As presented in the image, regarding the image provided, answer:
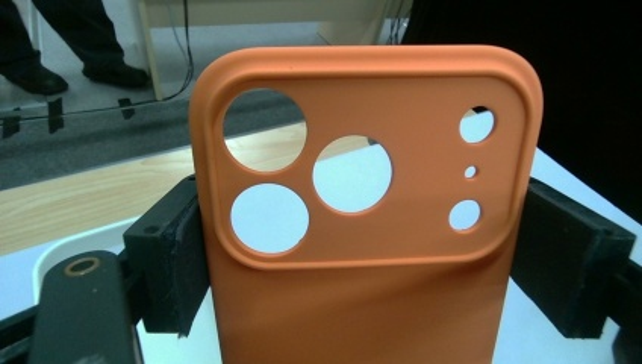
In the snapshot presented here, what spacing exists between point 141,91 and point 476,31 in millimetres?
1476

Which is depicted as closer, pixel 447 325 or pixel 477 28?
pixel 447 325

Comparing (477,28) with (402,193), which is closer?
(402,193)

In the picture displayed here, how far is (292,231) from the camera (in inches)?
14.59

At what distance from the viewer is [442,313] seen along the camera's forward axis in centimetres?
8.7

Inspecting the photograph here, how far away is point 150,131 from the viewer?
4.581 ft

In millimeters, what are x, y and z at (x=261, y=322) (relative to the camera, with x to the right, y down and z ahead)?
(-16, 36, 85)

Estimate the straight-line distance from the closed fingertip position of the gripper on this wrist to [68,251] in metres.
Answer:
0.211

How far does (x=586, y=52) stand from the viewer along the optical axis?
3.041ft

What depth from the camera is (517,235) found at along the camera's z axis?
84mm

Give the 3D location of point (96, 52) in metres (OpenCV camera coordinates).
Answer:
(-0.972, -0.560, 1.408)

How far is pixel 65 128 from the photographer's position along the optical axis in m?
1.318

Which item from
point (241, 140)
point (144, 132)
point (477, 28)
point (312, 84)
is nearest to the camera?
point (312, 84)

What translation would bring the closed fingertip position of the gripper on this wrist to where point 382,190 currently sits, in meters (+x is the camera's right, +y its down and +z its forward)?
(0.071, 0.009, 0.326)

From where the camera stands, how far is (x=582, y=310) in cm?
7.1

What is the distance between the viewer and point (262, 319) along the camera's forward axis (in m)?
0.085

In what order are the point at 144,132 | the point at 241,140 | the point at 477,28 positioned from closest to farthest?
the point at 241,140
the point at 477,28
the point at 144,132

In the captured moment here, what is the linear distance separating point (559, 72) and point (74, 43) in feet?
5.989

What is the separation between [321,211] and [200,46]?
6.962 feet

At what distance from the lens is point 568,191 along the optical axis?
510mm

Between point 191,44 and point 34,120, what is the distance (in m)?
0.900

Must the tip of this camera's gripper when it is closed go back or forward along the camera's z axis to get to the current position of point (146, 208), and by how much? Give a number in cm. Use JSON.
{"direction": "forward", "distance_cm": 26.2}

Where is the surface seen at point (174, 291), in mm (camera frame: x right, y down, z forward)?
(-31, 23, 69)

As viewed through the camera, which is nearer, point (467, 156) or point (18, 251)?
point (467, 156)

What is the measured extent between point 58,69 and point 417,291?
200.8 centimetres

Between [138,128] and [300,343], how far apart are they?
1.544 m

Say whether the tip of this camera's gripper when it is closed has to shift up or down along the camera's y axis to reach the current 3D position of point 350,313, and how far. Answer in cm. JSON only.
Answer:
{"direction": "down", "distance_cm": 3.2}
